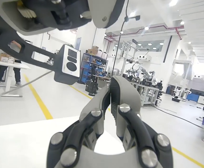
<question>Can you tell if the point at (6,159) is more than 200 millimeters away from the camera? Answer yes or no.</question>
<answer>yes</answer>
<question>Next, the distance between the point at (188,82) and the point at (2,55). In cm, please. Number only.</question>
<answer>858.3</answer>
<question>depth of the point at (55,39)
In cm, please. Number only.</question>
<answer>658.5</answer>
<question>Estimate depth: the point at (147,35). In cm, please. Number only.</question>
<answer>688.3</answer>
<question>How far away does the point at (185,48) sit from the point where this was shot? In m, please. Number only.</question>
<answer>6.479</answer>
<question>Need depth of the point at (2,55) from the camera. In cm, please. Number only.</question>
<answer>231.6</answer>
